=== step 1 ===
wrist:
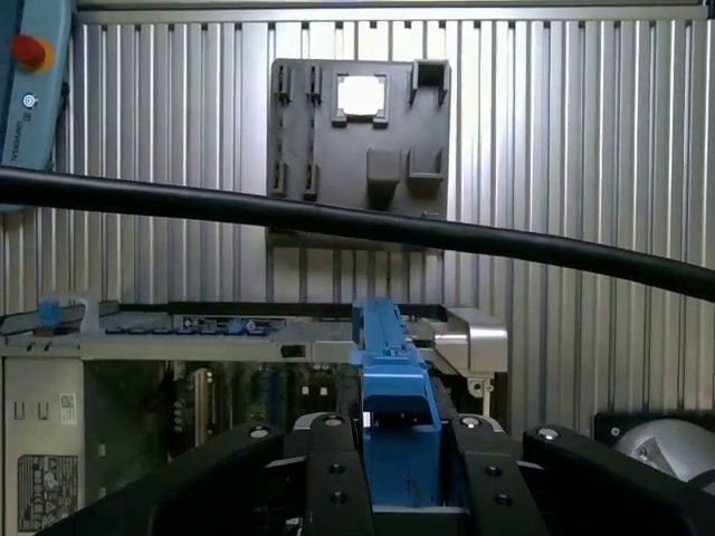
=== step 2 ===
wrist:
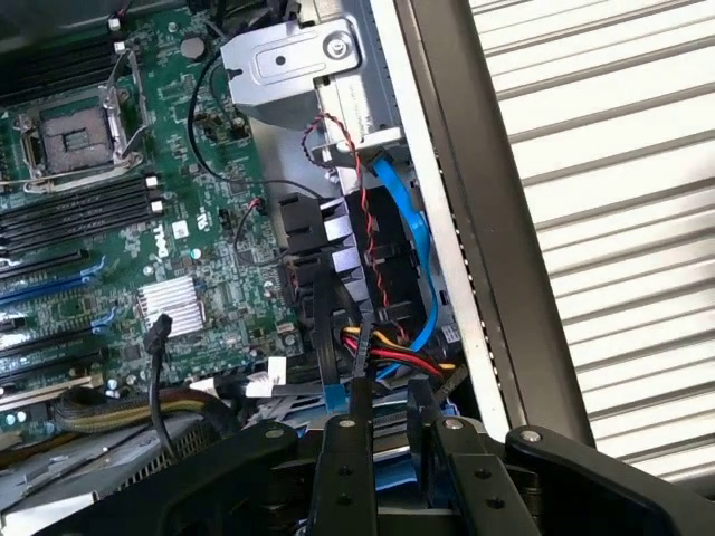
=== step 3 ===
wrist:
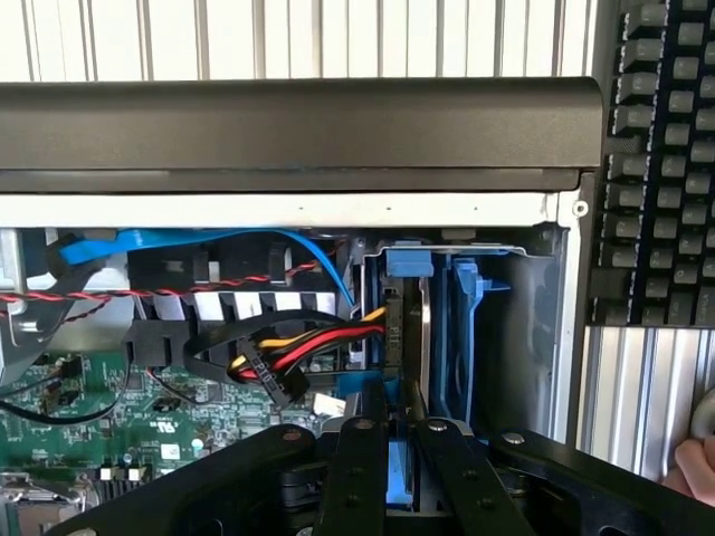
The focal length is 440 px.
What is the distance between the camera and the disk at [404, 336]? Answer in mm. 170 mm
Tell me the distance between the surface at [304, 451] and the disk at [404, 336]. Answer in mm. 80 mm
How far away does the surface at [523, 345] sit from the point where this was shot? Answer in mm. 194 mm
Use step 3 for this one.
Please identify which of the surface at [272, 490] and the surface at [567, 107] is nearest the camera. the surface at [272, 490]
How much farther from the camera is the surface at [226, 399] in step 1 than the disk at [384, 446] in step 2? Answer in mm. 287 mm
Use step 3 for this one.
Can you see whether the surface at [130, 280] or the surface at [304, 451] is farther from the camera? the surface at [130, 280]
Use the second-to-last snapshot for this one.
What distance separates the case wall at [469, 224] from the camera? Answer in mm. 200 mm
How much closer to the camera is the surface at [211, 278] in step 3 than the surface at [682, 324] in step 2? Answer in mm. 160 mm
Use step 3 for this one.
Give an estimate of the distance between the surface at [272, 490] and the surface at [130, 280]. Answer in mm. 163 mm
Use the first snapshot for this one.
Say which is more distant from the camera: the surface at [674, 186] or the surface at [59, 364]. the surface at [674, 186]
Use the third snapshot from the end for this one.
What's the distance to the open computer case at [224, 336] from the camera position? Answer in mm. 363 mm
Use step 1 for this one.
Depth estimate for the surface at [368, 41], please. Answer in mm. 507 mm
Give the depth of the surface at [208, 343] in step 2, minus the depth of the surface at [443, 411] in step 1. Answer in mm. 230 mm
